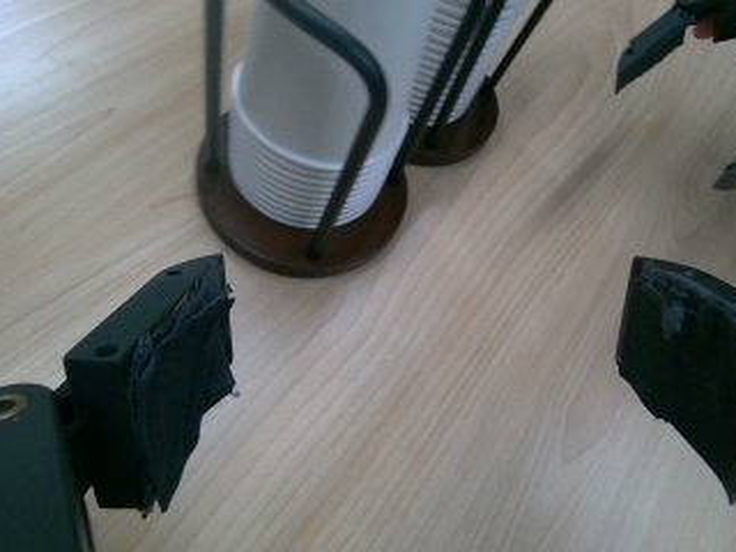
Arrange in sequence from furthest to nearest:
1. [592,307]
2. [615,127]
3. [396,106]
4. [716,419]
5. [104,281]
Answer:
[615,127], [592,307], [104,281], [396,106], [716,419]

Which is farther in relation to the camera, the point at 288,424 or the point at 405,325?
the point at 405,325

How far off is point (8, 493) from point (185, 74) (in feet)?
0.889

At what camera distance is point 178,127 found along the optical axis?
261 millimetres

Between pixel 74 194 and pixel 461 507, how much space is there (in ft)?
0.730

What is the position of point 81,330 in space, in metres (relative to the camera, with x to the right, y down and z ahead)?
(-0.118, 0.022, 0.206)

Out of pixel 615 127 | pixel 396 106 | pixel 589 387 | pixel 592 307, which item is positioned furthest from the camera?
pixel 615 127

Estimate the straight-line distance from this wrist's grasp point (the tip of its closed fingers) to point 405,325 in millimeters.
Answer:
133

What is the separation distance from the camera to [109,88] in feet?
0.857

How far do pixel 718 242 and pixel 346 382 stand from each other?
0.272 meters

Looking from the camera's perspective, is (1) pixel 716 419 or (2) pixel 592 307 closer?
(1) pixel 716 419

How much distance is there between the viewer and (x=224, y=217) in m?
0.232

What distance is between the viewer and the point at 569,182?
31.5 centimetres

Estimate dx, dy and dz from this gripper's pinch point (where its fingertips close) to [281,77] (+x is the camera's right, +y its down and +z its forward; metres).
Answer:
(-0.041, -0.071, 0.062)

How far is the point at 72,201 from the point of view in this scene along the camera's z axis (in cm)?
22.9

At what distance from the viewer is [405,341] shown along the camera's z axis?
9.39 inches

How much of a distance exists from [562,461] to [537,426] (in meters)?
0.019

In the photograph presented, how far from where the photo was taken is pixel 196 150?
0.844 ft

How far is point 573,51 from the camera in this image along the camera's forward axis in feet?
1.254

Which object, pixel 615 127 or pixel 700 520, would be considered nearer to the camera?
pixel 700 520

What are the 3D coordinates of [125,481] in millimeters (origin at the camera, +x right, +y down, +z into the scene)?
(-34, 29, 69)

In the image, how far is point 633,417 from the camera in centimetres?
25.1

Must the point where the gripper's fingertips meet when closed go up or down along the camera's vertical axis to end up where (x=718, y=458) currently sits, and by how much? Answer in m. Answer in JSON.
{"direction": "down", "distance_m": 0.026}

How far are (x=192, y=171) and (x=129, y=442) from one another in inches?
8.17

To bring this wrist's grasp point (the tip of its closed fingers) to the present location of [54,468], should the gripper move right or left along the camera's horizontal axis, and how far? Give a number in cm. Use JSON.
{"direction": "left", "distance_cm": 4.5}

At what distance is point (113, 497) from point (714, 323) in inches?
3.62

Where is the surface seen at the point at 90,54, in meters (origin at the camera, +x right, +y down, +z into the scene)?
(-0.149, -0.119, 0.268)
